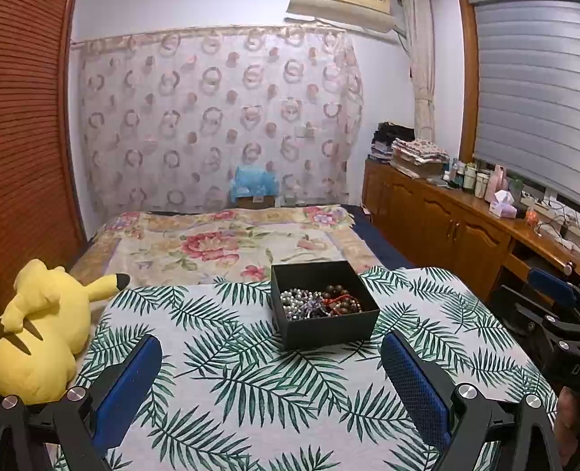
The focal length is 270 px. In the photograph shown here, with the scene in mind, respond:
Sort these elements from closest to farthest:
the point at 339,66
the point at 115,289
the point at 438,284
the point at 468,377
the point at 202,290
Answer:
the point at 468,377 < the point at 202,290 < the point at 438,284 < the point at 115,289 < the point at 339,66

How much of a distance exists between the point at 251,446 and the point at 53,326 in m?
0.565

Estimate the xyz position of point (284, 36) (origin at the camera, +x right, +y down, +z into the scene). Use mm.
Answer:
(-12, -1584, 1754)

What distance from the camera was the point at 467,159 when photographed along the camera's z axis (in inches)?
66.21

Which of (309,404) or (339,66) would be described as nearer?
(309,404)

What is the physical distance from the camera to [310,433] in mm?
232

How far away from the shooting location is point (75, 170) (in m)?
1.722

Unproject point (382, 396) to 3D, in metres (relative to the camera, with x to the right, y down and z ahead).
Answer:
(0.116, 0.191, 0.277)

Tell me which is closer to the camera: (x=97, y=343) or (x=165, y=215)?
(x=97, y=343)

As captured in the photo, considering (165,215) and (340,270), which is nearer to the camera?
(340,270)

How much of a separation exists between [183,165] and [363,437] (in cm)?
213.1

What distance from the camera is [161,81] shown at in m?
1.676

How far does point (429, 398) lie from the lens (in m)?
0.067

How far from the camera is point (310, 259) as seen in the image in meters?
1.136

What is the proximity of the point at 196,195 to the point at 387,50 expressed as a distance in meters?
2.132

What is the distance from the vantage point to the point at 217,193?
2.158 metres

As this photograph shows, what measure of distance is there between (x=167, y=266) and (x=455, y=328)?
0.996 metres

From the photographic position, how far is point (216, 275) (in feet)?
3.188

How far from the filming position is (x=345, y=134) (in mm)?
2165

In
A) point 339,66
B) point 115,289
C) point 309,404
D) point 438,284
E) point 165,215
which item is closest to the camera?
point 309,404

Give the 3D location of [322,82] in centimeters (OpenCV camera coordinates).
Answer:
(27.7, -124.2, 196.5)

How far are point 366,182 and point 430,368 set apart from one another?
2.435 meters

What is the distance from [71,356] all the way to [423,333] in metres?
0.757
